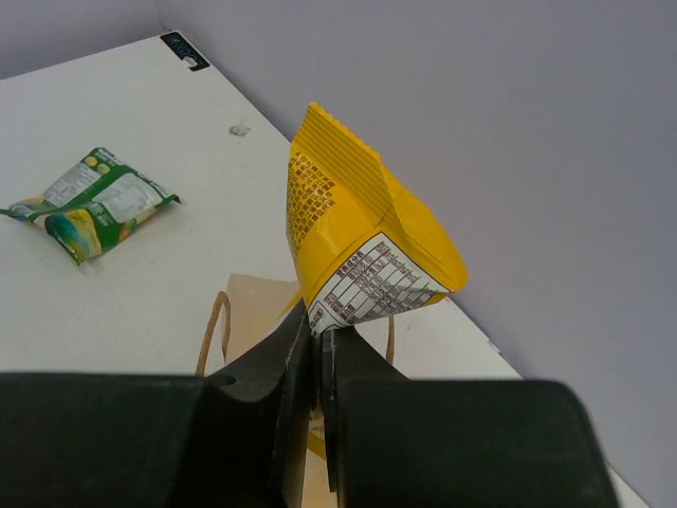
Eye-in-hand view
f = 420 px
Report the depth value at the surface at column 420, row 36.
About 15.0 inches.
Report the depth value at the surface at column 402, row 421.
About 1.3 inches.
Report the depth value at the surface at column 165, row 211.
About 21.0 inches.
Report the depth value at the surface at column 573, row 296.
About 15.6 inches.
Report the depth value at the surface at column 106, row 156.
About 20.5 inches.
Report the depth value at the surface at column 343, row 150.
About 4.4 inches.
